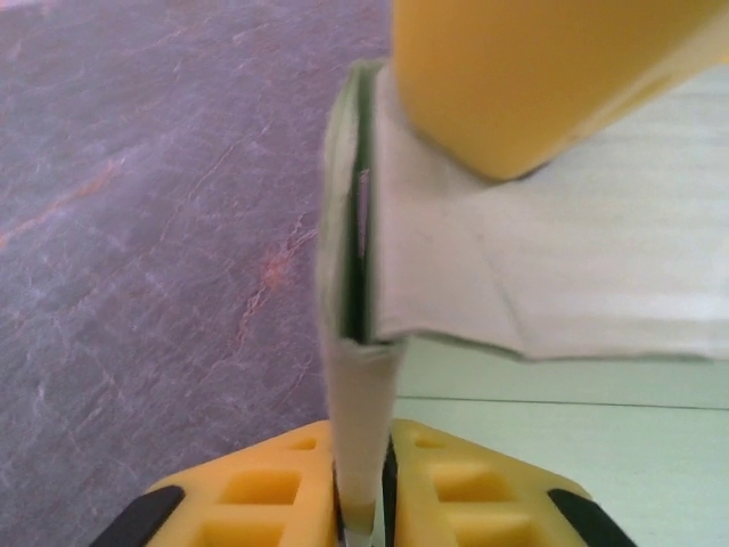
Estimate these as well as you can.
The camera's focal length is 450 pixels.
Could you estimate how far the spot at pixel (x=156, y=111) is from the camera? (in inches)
9.3 in
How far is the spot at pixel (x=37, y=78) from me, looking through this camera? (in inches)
10.2 in
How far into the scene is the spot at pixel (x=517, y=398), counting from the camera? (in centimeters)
13.2 cm
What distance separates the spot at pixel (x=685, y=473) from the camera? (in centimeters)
11.9 cm
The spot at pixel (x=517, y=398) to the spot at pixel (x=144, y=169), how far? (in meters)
0.183 m
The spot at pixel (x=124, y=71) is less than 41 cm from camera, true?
yep
